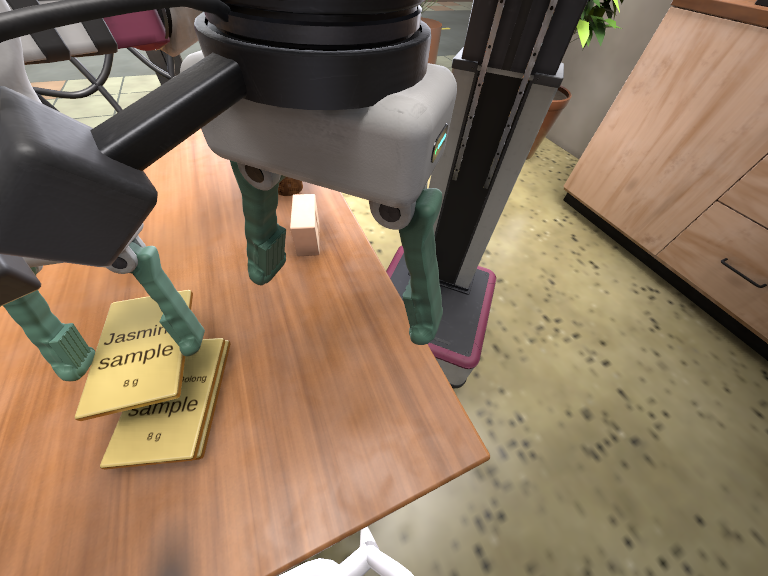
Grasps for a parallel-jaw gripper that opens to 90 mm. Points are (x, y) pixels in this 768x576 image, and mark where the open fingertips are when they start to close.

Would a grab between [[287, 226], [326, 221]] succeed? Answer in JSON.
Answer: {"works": true}

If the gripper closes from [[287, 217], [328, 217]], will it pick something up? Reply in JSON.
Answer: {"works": true}

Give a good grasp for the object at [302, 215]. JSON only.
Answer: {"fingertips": [[287, 229], [325, 228]]}

